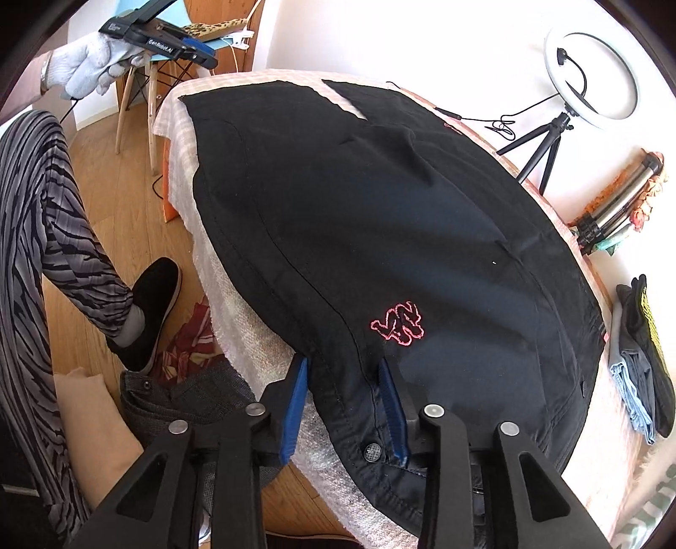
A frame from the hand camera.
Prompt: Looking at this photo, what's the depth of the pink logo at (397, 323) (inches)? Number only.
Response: 5.4

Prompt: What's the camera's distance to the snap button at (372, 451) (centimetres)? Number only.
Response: 10.4

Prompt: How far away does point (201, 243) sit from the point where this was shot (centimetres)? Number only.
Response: 17.3

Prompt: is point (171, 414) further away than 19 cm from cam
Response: yes

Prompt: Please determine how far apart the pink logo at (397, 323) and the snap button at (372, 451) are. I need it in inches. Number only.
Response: 2.7

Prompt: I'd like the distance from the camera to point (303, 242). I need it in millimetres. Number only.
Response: 154

